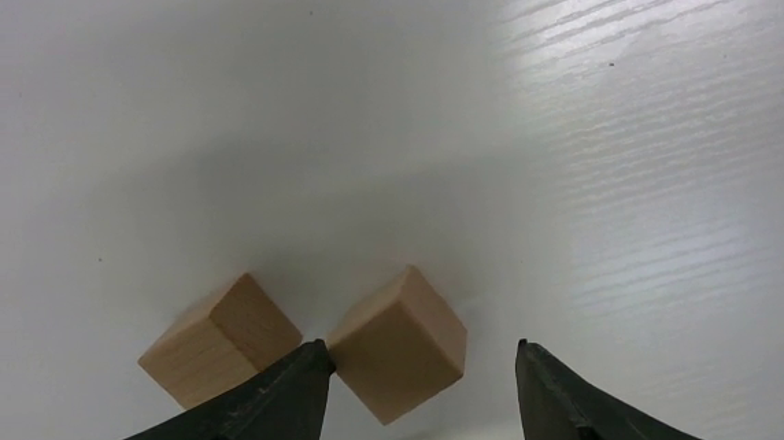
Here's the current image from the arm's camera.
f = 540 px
Does the plain light tan wooden cube located at 236,332 lie within pixel columns 0 to width / 2? Yes
If crop_x is updated from the small cube located at 398,347's center x to the plain light tan wooden cube located at 236,332's center x, does the crop move toward the left or right? Left
